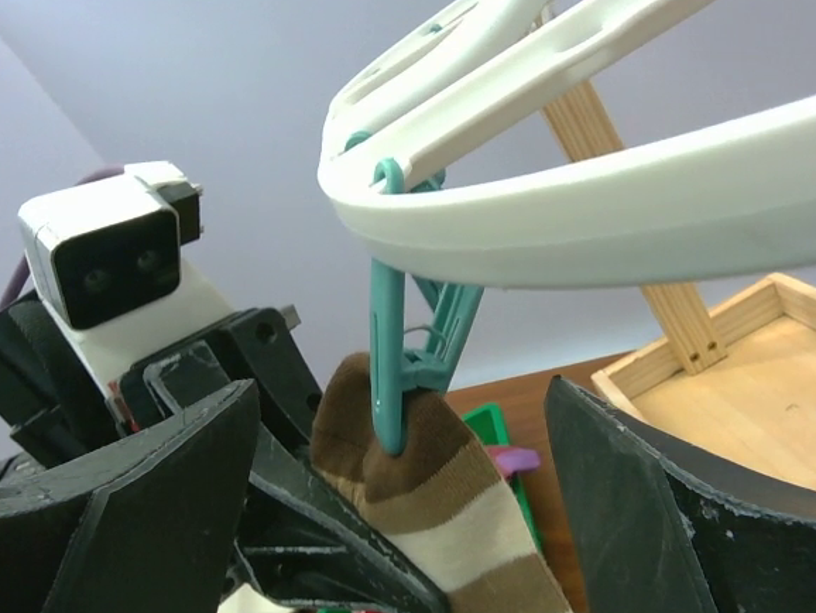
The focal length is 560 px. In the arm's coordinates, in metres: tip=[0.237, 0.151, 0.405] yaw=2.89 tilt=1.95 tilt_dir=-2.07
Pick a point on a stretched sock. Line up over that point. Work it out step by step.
Stretched sock: at (439, 500)
Going straight down, the gripper lands at: (399, 393)
Offset right in the picture: about -0.005 m (measured parallel to the ground, though from here the point appears right of the landing spot)
Offset up in the picture: about -0.013 m
Picture right, in the arm's axes = (cos(yaw), sin(yaw)) = (cos(2.89), sin(2.89)) = (-0.969, 0.249)
Picture up, in the arm's axes = (-sin(yaw), cos(yaw)) = (-0.249, -0.969)
Move = offset right * picture right + offset up * picture up = -0.005 * (-0.969, 0.249) + (-0.013) * (-0.249, -0.969) = (0.008, 0.011) m
New position = tip + move = (0.237, 0.151) + (0.008, 0.011) = (0.245, 0.162) m
Distance to move = sqrt(0.008^2 + 0.011^2) = 0.014 m
Lined up before the move (within 0.02 m)? 0.014 < 0.02, so yes
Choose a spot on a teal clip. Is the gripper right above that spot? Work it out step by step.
Teal clip: at (401, 370)
Going straight down, the gripper lands at: (399, 393)
Offset right in the picture: about 0.006 m
Offset up in the picture: about -0.007 m (measured parallel to the ground, though from here the point appears above the landing spot)
Picture right, in the arm's axes = (cos(yaw), sin(yaw)) = (cos(2.89), sin(2.89)) = (-0.969, 0.249)
Picture up, in the arm's axes = (-sin(yaw), cos(yaw)) = (-0.249, -0.969)
Move = offset right * picture right + offset up * picture up = 0.006 * (-0.969, 0.249) + (-0.007) * (-0.249, -0.969) = (-0.004, 0.008) m
New position = tip + move = (0.237, 0.151) + (-0.004, 0.008) = (0.233, 0.159) m
Distance to move = sqrt((-0.004)^2 + 0.008^2) = 0.009 m
Lined up (within 0.02 m)? 0.009 < 0.02, so yes
